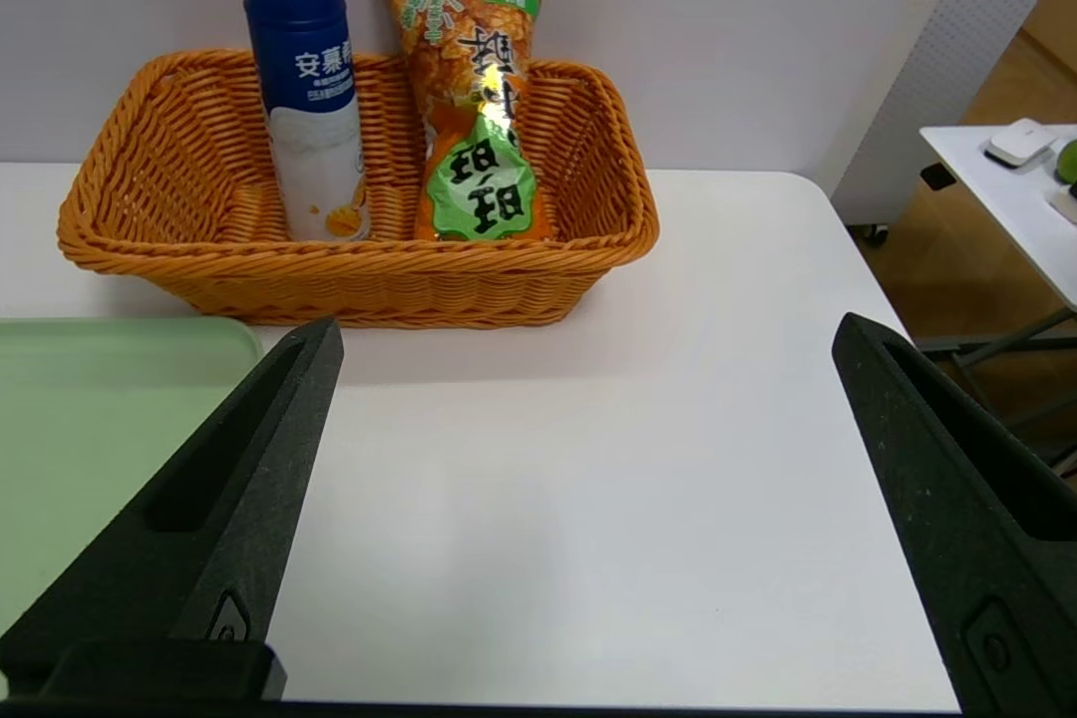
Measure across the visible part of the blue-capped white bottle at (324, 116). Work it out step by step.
Actual span ≈ 4.6 cm
Edge pixels: (267, 124), (358, 112)
Span in the image = sqrt((358 - 267)^2 + (124 - 112)^2) = 92 px
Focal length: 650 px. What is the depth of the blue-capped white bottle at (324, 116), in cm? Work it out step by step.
Distance = focal length * actual span / span in the image = 650 * 4.6 / 92 = 32.5 cm
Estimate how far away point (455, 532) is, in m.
0.312
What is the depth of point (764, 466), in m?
0.353
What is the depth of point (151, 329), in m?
0.368
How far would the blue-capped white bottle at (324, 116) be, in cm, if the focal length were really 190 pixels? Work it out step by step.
Distance = focal length * actual span / span in the image = 190 * 4.6 / 92 = 9.5 cm
